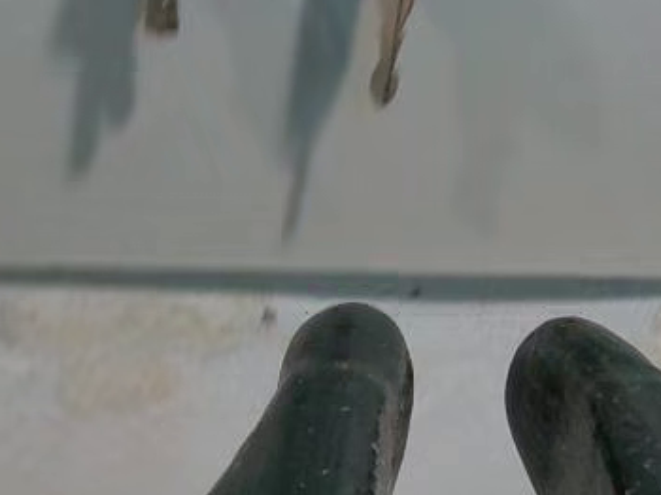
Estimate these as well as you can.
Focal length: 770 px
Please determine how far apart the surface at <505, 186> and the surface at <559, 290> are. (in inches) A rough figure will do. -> 2
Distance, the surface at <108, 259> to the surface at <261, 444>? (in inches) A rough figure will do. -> 7
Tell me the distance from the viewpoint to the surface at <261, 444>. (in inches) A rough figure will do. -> 3
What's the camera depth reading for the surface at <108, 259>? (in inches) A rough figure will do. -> 10
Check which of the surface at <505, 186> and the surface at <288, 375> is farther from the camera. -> surface at <505, 186>
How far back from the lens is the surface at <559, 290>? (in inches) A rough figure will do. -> 11
